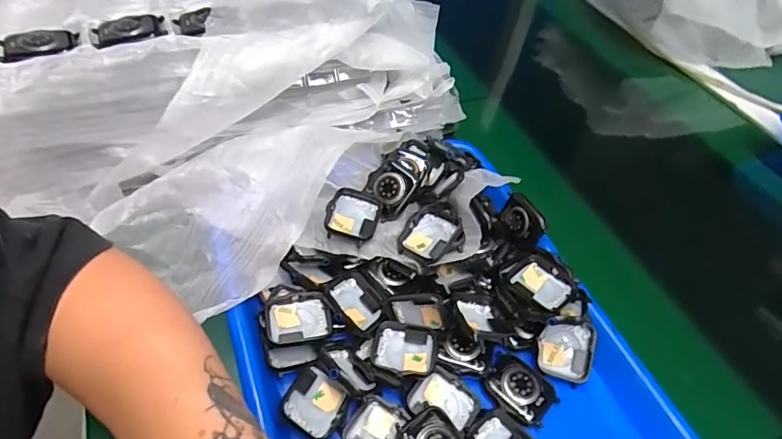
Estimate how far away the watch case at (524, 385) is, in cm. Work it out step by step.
Endpoints: (497, 356), (558, 401)
Physical size ~ 5.1 cm
Size in pixels = sqrt((558 - 497)**2 + (401 - 356)**2) = 76 px
Focal length ~ 470 px
Distance = focal length * physical size / size in pixels = 470 * 5.1 / 76 = 31.5 cm
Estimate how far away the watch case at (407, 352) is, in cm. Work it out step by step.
Endpoints: (371, 348), (436, 348)
Physical size ~ 4.4 cm
Size in pixels = 436 - 371 = 65 px
Distance = focal length * physical size / size in pixels = 470 * 4.4 / 65 = 31.8 cm
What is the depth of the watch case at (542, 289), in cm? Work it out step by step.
Endpoints: (503, 267), (559, 314)
Physical size ~ 5.3 cm
Size in pixels = sqrt((559 - 503)**2 + (314 - 267)**2) = 73 px
Distance = focal length * physical size / size in pixels = 470 * 5.3 / 73 = 34.1 cm
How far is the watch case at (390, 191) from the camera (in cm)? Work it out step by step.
Endpoints: (412, 180), (381, 217)
Physical size ~ 3.9 cm
Size in pixels = sqrt((412 - 381)**2 + (217 - 180)**2) = 48 px
Distance = focal length * physical size / size in pixels = 470 * 3.9 / 48 = 38.2 cm
